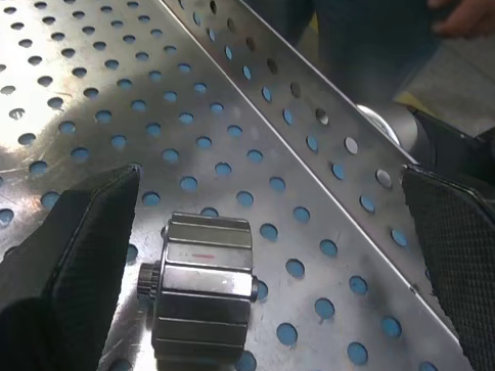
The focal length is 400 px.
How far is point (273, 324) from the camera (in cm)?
12.0
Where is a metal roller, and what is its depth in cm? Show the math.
Position in the image: (201, 285)
Edges: (193, 361), (200, 216)
Size in the image = √((200 − 193)² + (361 − 216)²) = 145 px
True size ≈ 3.9 cm
Distance from the camera = focal length × true size / size in the image = 400 × 3.9 / 145 = 10.8 cm
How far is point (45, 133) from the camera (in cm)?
15.4
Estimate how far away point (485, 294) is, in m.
0.07
